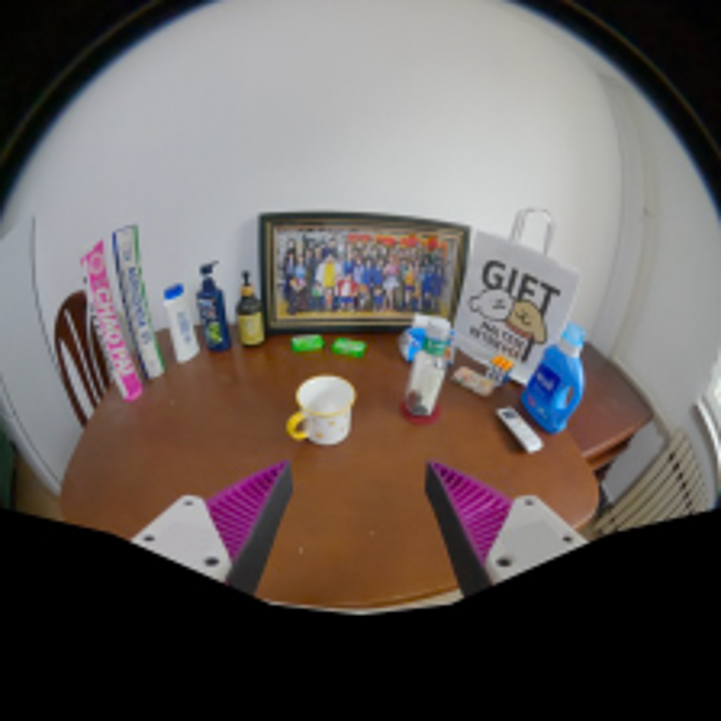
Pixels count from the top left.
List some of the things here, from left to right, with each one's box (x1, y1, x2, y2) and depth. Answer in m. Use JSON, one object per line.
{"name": "white bottle", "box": [164, 283, 200, 364], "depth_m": 0.558}
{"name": "dark blue pump bottle", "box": [196, 261, 232, 351], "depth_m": 0.605}
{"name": "framed group photo", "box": [261, 212, 470, 335], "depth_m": 0.737}
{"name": "white enamel mug", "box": [286, 377, 357, 444], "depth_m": 0.432}
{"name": "green packet", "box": [290, 335, 325, 351], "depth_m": 0.728}
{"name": "green packet", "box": [332, 338, 367, 357], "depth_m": 0.722}
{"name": "clear bottle", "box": [402, 319, 451, 418], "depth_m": 0.476}
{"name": "white gift bag", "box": [454, 209, 579, 383], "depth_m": 0.613}
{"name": "white remote control", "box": [496, 409, 544, 454], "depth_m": 0.560}
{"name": "blue detergent bottle", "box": [521, 322, 586, 435], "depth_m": 0.500}

